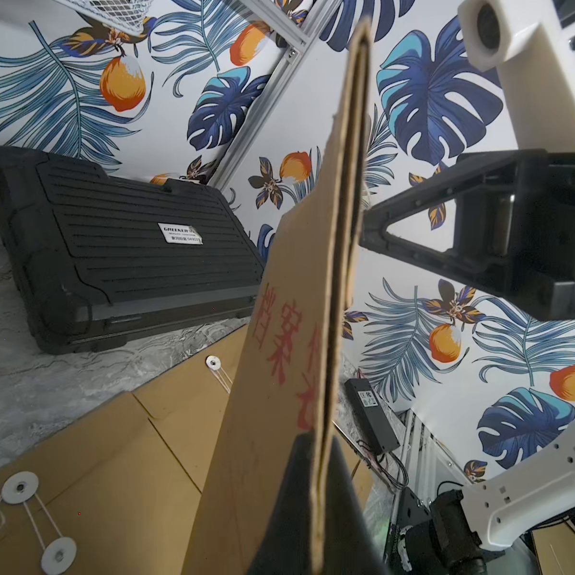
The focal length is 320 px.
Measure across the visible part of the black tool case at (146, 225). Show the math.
Actual size ≈ 36.3 cm
Edges: (9, 258), (228, 207)
Apparent size = √((228 − 9)² + (258 − 207)²) = 225 px
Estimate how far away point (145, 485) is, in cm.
34.8
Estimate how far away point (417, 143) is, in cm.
67.5
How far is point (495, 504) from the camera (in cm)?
42.1
